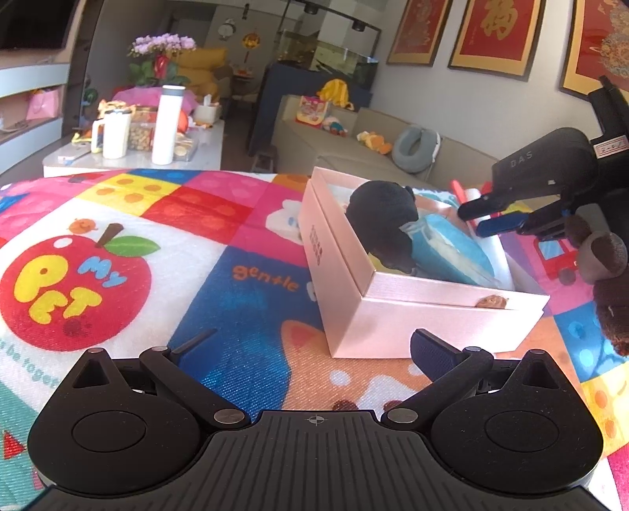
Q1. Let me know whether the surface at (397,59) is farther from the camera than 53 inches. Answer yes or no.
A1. yes

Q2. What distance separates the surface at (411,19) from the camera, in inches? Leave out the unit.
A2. 70.1

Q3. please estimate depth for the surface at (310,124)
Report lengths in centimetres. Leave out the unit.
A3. 196.0

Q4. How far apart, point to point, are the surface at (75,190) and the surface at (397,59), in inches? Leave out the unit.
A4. 101.8

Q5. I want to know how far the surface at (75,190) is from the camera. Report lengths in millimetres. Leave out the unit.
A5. 241

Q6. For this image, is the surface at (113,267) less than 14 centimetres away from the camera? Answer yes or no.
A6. no

